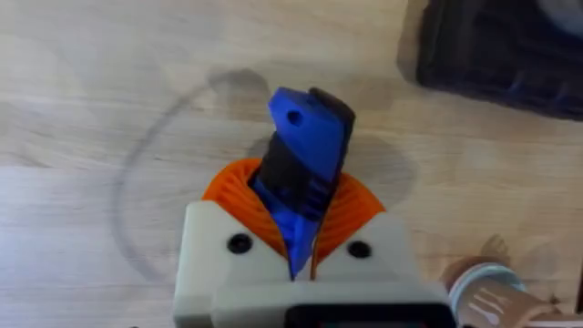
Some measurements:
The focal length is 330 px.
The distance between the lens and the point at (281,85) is 27 cm.
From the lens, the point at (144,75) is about 25 cm away.
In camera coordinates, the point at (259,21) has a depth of 26 cm.
